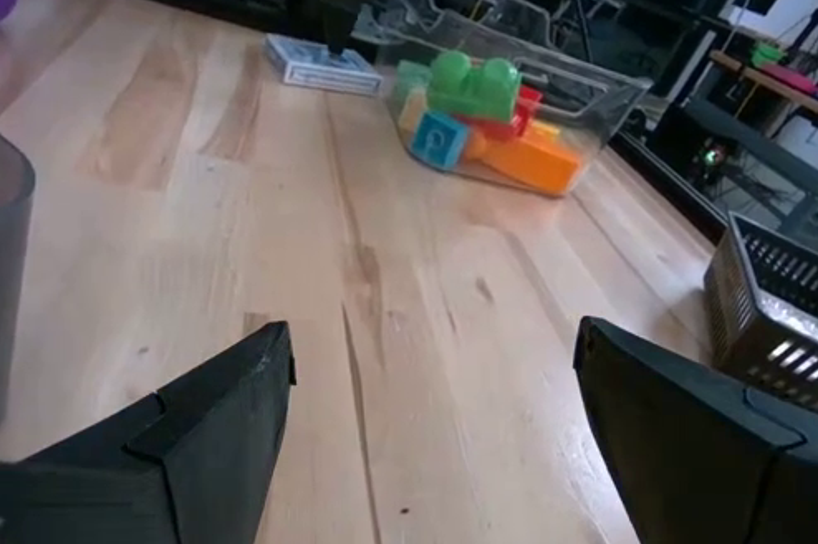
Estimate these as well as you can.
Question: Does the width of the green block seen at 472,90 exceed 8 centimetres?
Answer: no

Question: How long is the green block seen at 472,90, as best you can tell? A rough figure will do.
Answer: 6 centimetres

